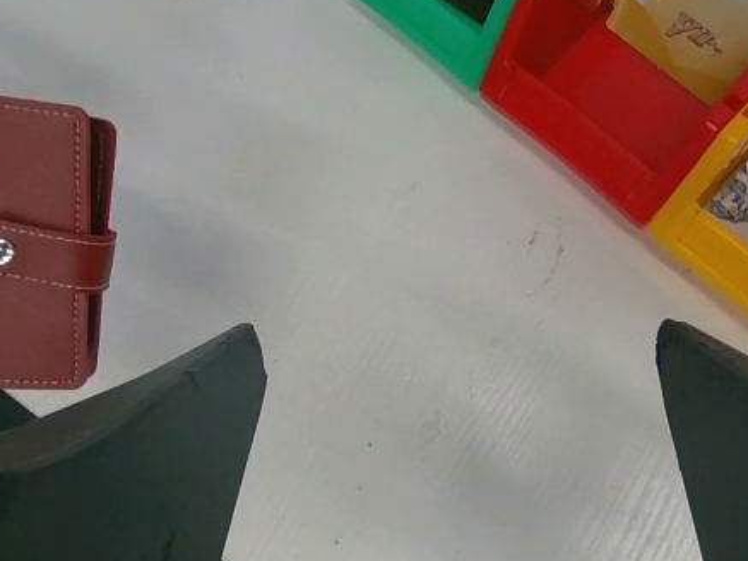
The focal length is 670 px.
Is the strip of image to the left of the wallet at pixel column 14, row 171 wider than the strip to its right?

no

To close the horizontal gap between the wallet at pixel column 14, row 171 and the gripper by moving only the wallet at pixel column 14, row 171, should it be shifted right or left?

right

